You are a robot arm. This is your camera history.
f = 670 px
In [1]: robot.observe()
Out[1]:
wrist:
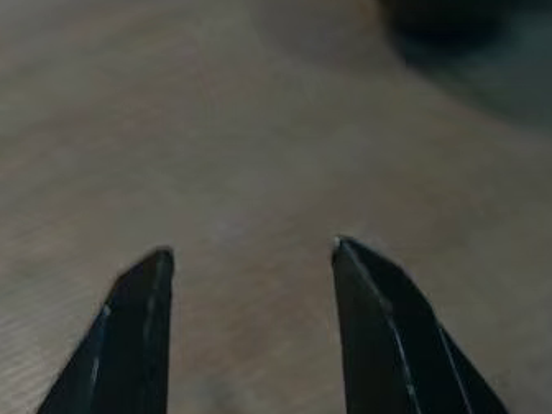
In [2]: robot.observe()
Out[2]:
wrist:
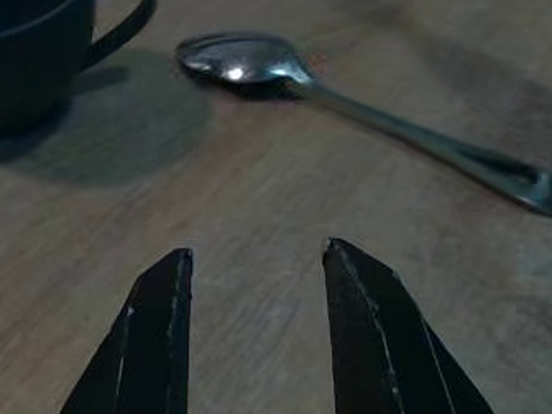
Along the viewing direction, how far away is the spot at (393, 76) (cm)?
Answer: Around 32.6 centimetres.
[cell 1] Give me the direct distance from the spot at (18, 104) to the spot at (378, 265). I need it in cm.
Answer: Around 18.7 centimetres.
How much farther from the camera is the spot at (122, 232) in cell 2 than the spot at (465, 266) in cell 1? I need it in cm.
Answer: 6.4 centimetres.
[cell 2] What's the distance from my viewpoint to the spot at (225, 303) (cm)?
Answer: Around 23.1 centimetres.
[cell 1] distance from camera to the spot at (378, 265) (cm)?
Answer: Around 9.6 centimetres.
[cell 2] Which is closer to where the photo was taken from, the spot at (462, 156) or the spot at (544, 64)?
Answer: The spot at (462, 156).
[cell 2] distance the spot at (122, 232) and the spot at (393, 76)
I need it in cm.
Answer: Around 15.5 centimetres.
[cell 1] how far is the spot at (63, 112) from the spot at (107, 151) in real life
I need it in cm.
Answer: Around 2.9 centimetres.
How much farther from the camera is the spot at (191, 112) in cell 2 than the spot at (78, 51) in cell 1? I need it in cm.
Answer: 4.2 centimetres.
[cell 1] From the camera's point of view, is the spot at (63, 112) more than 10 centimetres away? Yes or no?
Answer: Yes.
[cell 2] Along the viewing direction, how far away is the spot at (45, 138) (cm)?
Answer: Around 28.5 centimetres.
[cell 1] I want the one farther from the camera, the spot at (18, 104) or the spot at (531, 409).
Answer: The spot at (18, 104).
